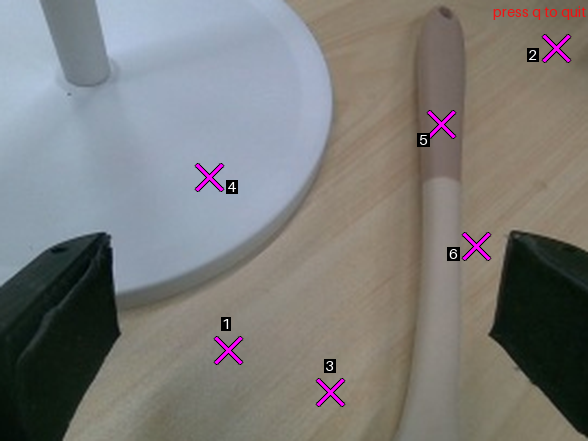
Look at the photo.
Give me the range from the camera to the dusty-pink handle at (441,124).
Its depth is about 20.6 centimetres.
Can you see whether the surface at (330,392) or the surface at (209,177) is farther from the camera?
The surface at (209,177), by depth.
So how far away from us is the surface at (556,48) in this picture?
Somewhere near 26.8 centimetres.
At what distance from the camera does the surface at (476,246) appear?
It's roughly 18.5 centimetres from the lens.
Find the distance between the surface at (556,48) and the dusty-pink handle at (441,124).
Approximately 11.5 centimetres.
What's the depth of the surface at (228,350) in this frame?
Looks like 14.6 centimetres.
